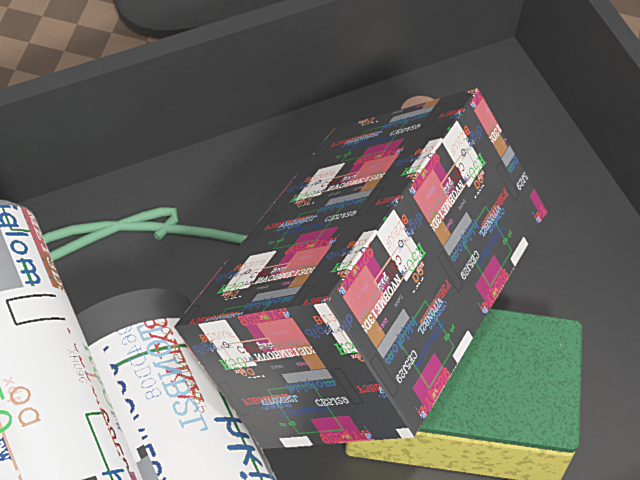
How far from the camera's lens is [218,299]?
49.9 cm

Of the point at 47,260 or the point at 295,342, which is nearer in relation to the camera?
the point at 295,342

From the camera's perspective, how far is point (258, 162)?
2.181 feet

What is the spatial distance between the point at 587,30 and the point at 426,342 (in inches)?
8.94

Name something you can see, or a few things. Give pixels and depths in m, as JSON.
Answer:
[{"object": "box", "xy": [367, 277], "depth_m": 0.468}]

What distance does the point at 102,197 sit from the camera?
64.8 centimetres

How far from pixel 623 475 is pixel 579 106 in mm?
190

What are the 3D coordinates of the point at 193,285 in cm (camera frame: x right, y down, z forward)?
(-5.7, 2.1, 62.5)

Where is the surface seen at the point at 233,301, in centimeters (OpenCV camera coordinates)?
(-3.1, 2.2, 49.0)

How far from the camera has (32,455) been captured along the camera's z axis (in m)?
0.46

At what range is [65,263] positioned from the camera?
62.8 centimetres

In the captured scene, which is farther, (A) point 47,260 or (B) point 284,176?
(B) point 284,176

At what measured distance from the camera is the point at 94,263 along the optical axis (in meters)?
0.63

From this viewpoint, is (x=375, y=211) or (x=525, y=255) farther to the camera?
(x=525, y=255)

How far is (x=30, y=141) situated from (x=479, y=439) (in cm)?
23.6

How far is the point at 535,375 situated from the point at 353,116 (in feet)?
0.59

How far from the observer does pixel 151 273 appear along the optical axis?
0.63 metres

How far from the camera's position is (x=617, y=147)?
0.66 m
